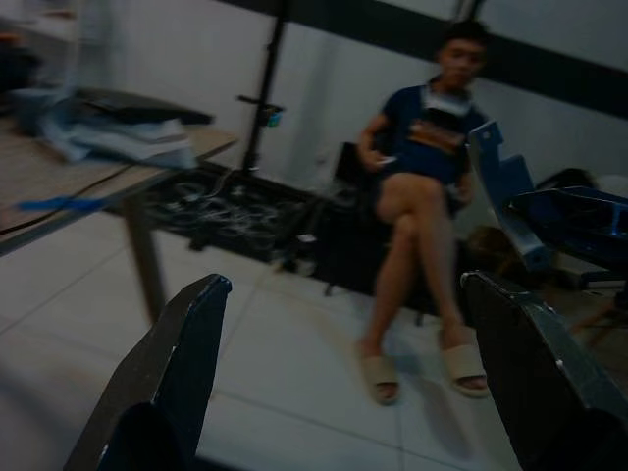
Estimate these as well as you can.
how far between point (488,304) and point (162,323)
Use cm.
Close to 7.4 cm.

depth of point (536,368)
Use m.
About 0.077 m from the camera.

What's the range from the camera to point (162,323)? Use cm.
The depth is 8.3 cm.

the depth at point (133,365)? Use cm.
Approximately 7.2 cm.

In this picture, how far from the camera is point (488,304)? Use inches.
Roughly 3.7 in from the viewpoint.

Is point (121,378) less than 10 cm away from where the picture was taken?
yes

